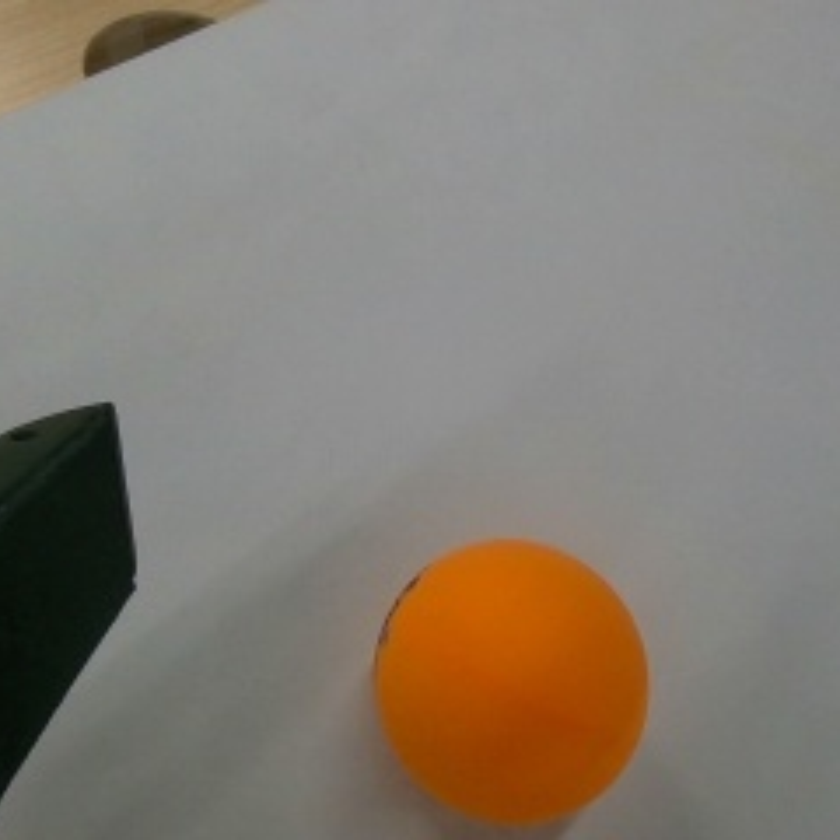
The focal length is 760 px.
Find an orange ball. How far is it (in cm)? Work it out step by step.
Location: (512, 673)
Endpoints: (376, 682), (645, 682)
Size in pixels = 645 - 376 = 269 px
Real size ≈ 3.9 cm
Depth = focal length * real size / size in pixels = 760 * 3.9 / 269 = 11.0 cm
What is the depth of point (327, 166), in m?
0.189
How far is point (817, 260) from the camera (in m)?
0.197
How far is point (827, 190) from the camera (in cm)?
21.0
